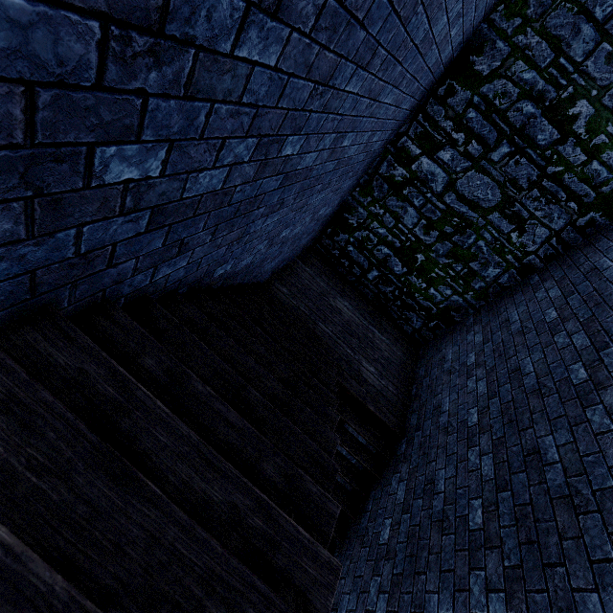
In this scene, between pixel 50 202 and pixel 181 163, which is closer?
pixel 50 202

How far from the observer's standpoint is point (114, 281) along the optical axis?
180 cm

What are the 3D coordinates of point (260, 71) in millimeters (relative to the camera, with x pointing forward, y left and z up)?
(1486, 225, 1140)

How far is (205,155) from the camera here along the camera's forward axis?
5.33 ft

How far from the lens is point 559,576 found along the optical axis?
2.54 meters

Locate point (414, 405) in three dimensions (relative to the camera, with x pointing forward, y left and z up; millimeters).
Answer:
(6316, -2221, -2043)

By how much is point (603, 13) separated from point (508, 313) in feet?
15.3

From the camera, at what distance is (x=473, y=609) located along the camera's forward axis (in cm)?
286

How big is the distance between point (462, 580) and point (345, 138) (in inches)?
191

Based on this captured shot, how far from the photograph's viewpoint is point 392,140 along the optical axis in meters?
6.27

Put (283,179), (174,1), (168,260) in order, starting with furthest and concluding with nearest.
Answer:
1. (283,179)
2. (168,260)
3. (174,1)

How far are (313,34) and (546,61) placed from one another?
5.60m

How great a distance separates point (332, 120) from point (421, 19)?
1.17 meters

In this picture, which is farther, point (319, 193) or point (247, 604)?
point (319, 193)

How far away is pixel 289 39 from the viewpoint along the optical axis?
1.49 m

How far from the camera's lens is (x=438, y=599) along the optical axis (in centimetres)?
318

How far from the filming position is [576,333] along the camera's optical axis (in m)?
4.27

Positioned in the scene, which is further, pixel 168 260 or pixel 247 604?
pixel 168 260

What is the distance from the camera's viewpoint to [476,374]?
541 centimetres

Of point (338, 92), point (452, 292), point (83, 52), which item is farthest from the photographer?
point (452, 292)

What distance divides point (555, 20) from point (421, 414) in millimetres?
6719

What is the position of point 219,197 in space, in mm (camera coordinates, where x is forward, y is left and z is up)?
(2098, 593, 744)

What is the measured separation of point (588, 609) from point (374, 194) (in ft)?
21.9
